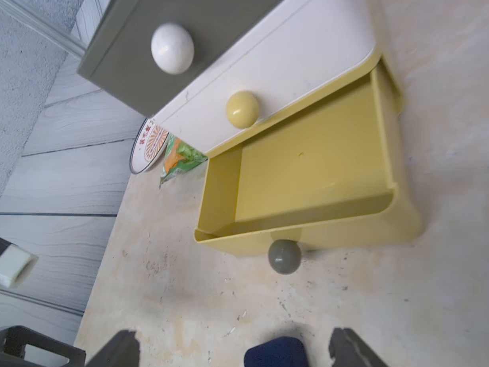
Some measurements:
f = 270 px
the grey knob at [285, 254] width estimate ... 2.7 centimetres
